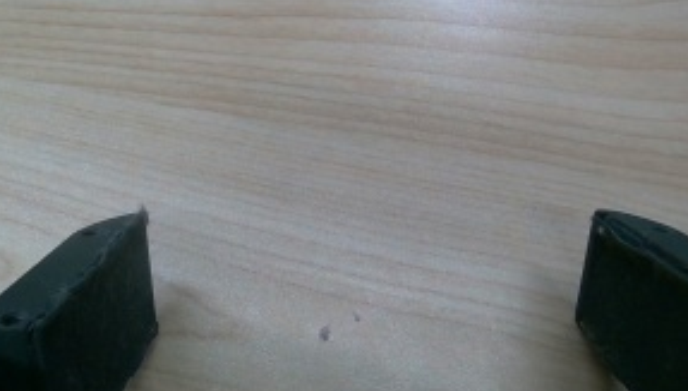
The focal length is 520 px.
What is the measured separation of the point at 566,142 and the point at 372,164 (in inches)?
1.78

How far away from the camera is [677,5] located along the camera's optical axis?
14.4 centimetres

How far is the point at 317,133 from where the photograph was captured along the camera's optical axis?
123 mm

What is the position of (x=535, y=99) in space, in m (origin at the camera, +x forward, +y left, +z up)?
(0.128, -0.046, 0.023)

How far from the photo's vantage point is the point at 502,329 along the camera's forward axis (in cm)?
10.1

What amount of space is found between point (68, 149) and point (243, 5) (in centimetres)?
6.0

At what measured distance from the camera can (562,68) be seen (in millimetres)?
133

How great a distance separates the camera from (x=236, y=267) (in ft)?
0.350

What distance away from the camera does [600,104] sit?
0.127 m

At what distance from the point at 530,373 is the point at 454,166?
1.81 inches

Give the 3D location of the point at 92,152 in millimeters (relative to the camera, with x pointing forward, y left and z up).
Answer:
(120, 59, 10)

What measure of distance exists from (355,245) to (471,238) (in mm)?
24

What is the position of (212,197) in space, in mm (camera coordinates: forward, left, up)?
(115, 29, -1)

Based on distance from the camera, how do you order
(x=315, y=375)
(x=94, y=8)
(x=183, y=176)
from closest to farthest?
(x=315, y=375) → (x=183, y=176) → (x=94, y=8)

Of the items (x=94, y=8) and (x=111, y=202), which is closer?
(x=111, y=202)

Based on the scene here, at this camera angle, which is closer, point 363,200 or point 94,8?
point 363,200

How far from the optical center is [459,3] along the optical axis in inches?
5.68

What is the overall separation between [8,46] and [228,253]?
8.9 centimetres

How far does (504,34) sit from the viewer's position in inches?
5.46

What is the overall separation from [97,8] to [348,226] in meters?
0.097

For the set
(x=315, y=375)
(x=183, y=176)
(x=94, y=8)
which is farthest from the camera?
(x=94, y=8)

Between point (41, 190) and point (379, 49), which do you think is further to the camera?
point (379, 49)

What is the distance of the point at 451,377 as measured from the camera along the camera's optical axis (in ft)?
0.316
